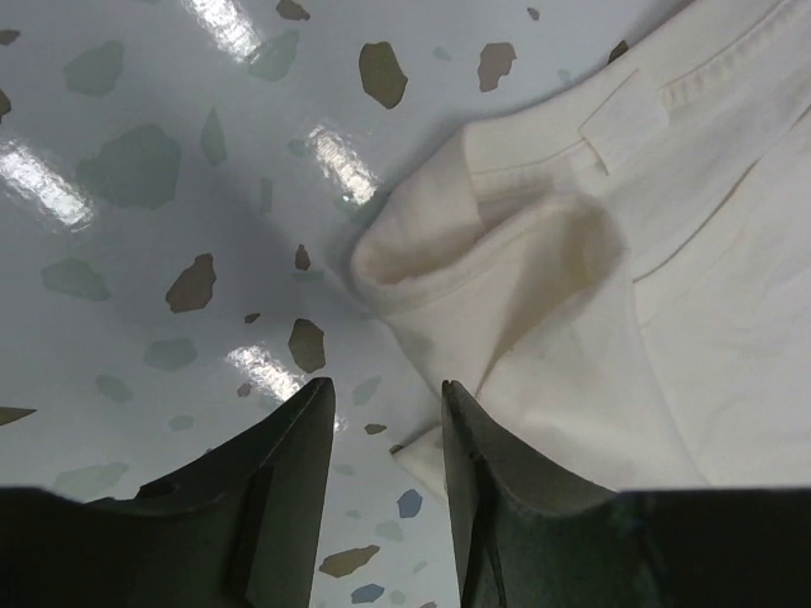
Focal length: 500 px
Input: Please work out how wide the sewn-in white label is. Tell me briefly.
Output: The breadth of the sewn-in white label is about 0.031 m.
